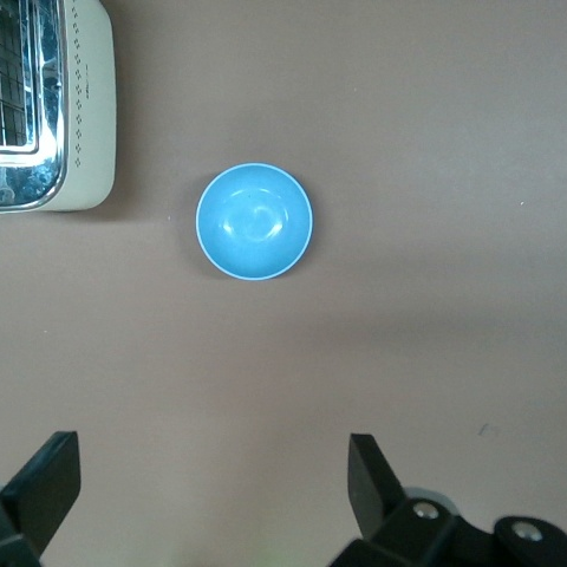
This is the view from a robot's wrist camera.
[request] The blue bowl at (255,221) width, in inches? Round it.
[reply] Approximately 6 in.
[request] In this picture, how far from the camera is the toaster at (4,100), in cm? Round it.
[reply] Approximately 42 cm.
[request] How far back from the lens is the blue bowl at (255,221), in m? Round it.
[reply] Approximately 0.57 m.
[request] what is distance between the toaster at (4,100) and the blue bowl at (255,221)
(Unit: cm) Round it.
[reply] Approximately 29 cm.
